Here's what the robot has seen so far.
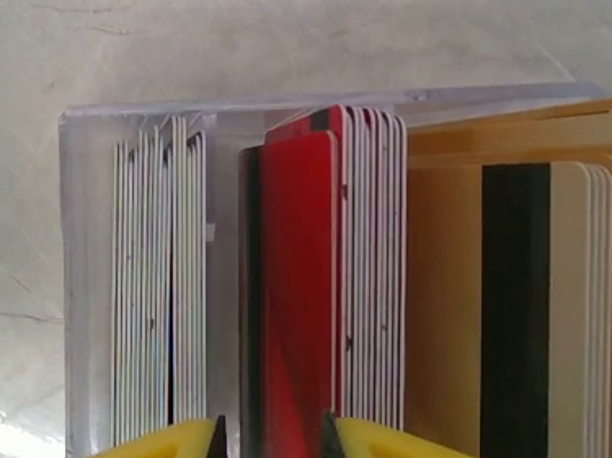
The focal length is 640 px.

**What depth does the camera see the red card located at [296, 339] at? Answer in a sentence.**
From the look of it, the red card located at [296, 339] is 0.116 m from the camera.

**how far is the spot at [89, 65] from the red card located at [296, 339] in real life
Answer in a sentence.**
The actual distance between the red card located at [296, 339] and the spot at [89, 65] is close to 0.106 m.

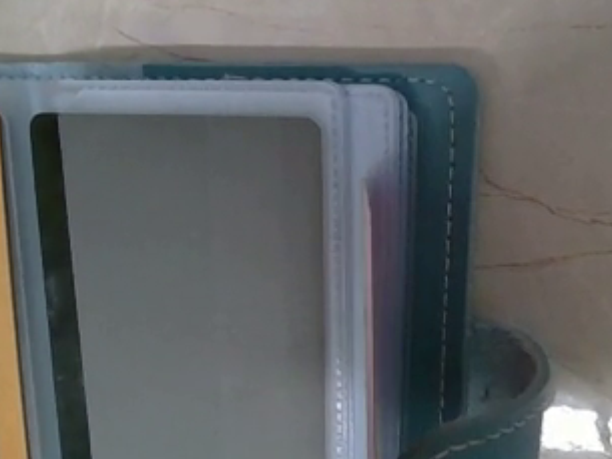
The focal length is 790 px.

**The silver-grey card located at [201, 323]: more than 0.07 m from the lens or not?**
Yes

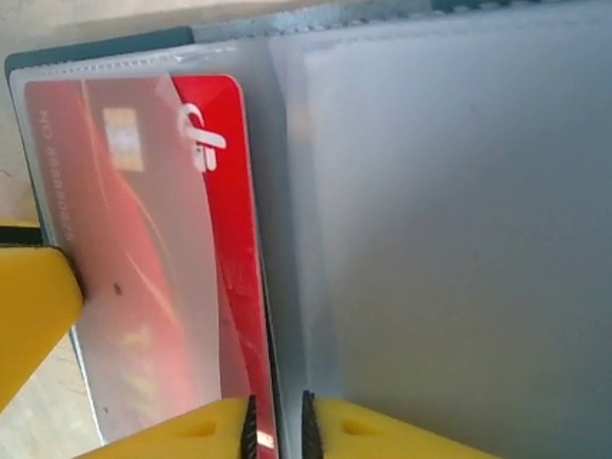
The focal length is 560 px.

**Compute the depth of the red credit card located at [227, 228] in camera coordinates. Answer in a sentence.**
From the viewpoint of this photo, the red credit card located at [227, 228] is 0.091 m away.

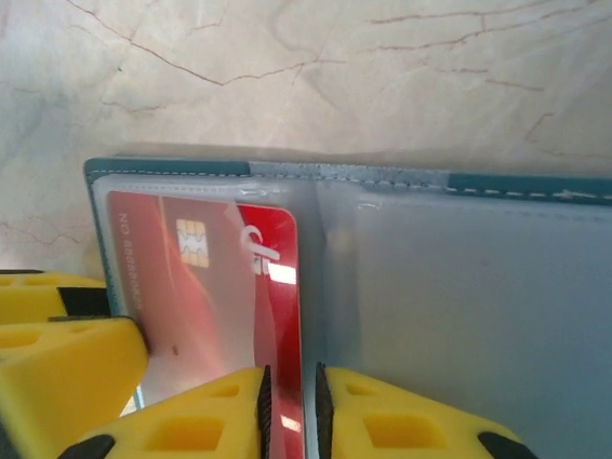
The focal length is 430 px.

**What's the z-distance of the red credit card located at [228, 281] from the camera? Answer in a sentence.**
From where the picture was taken, the red credit card located at [228, 281] is about 0.096 m away.

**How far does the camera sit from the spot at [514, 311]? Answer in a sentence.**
The spot at [514, 311] appears at a camera distance of 0.075 m.

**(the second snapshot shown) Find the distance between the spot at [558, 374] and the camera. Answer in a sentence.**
From where the picture was taken, the spot at [558, 374] is about 0.128 m away.

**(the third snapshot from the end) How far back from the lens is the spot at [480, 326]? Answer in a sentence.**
Measured from the camera, the spot at [480, 326] is 0.130 m away.

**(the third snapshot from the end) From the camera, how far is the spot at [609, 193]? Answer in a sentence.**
From the lens, the spot at [609, 193] is about 0.120 m away.

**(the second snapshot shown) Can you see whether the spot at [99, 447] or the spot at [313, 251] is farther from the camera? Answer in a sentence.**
Depth comparison of the spot at [99, 447] and the spot at [313, 251]: the farther is the spot at [99, 447].

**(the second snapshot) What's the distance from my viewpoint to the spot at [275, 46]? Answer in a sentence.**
The spot at [275, 46] has a depth from the camera of 0.135 m.

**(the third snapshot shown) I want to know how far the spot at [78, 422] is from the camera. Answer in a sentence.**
Measured from the camera, the spot at [78, 422] is 0.180 m away.

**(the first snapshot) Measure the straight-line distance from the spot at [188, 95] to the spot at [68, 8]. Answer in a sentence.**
As the crow flies, the spot at [188, 95] to the spot at [68, 8] is 0.043 m.

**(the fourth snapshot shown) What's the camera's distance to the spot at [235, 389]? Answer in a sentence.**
The spot at [235, 389] sits 0.079 m from the camera.

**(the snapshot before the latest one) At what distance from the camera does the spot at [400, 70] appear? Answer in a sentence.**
The range from the camera to the spot at [400, 70] is 0.076 m.

